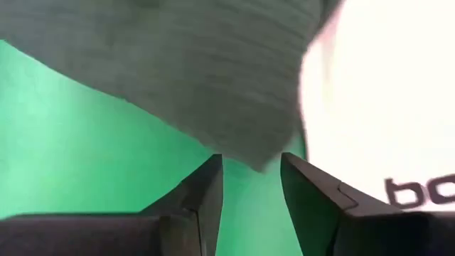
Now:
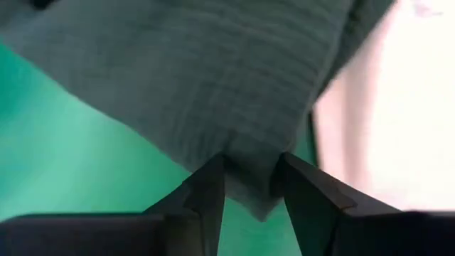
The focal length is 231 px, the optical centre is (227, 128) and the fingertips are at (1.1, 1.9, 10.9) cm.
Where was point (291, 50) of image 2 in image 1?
[281, 22]
